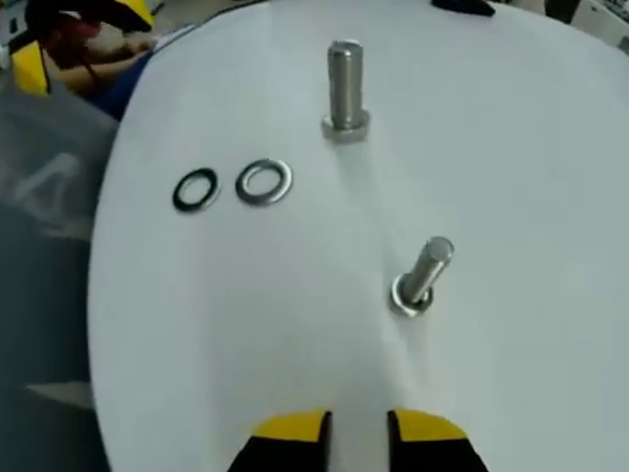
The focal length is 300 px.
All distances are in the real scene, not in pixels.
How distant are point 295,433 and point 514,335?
0.393 ft

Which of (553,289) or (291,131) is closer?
(553,289)

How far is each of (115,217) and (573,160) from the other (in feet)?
1.202

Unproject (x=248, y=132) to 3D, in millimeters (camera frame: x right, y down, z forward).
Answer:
(-50, -77, 211)

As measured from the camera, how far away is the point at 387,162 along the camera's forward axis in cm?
18.3

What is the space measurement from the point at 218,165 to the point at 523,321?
0.212 m

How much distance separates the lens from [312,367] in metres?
0.130

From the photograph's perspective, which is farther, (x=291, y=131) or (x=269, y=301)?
(x=291, y=131)

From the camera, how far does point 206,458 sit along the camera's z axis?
0.112 m

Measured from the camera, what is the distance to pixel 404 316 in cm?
13.6

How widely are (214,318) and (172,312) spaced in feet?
0.093

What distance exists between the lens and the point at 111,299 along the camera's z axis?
16.0 centimetres

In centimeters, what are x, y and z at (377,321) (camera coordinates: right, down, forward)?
(3.0, 4.0, 13.7)

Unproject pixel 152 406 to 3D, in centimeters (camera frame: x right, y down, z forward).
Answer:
(-9.2, 8.7, 12.7)

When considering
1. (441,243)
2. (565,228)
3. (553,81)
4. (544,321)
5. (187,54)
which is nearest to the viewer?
(441,243)

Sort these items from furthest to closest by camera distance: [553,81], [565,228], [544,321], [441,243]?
1. [553,81]
2. [565,228]
3. [544,321]
4. [441,243]

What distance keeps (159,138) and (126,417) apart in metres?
0.213

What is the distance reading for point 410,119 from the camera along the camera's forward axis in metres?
0.202

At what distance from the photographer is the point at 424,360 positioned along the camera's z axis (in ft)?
0.409

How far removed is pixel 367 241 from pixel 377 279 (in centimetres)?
2.2

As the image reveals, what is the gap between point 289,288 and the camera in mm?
150

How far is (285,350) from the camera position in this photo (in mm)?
135

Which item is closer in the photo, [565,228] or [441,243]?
[441,243]
